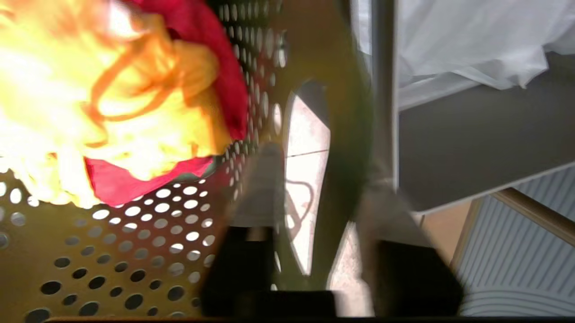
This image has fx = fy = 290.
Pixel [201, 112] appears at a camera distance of 29 cm.
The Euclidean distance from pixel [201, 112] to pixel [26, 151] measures 18 cm.
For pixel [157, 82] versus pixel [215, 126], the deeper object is pixel [215, 126].
